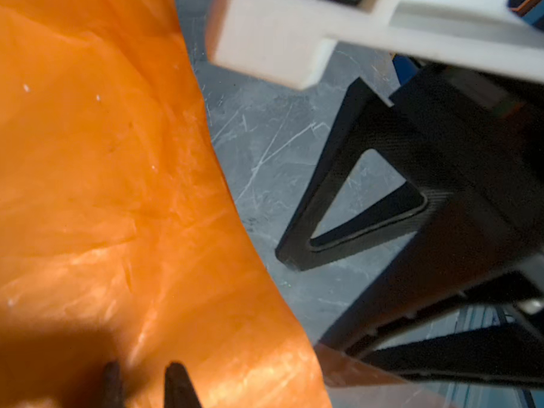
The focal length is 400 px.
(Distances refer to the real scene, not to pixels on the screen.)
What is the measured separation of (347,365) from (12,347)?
0.12 metres

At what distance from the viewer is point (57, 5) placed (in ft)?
0.25

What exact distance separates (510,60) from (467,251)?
45 mm

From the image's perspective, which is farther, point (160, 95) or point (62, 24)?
point (160, 95)

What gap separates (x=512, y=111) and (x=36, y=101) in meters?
0.12

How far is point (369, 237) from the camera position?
8.04 inches

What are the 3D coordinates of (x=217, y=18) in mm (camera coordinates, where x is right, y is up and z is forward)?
(-13, 43, 96)

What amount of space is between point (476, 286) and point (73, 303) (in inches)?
4.06

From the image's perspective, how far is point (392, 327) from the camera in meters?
0.15

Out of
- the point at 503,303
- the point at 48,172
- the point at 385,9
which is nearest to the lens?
the point at 48,172

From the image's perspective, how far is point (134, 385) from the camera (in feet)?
0.31

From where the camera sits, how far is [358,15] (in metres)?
0.10

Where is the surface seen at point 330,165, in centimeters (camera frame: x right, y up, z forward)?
(2.1, 1.6, 18.1)

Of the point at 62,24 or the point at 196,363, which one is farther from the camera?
the point at 196,363

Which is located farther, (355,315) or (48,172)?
(355,315)

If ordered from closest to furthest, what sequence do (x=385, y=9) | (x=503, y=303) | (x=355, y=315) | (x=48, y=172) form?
(x=48, y=172)
(x=385, y=9)
(x=503, y=303)
(x=355, y=315)

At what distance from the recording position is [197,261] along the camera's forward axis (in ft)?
0.37

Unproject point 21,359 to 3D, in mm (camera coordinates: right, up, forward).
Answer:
(-48, -29, 71)

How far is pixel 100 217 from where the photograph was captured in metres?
0.09

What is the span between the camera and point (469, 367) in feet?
0.52

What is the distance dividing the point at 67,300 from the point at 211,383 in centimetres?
4.9

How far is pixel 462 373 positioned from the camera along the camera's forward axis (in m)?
0.16
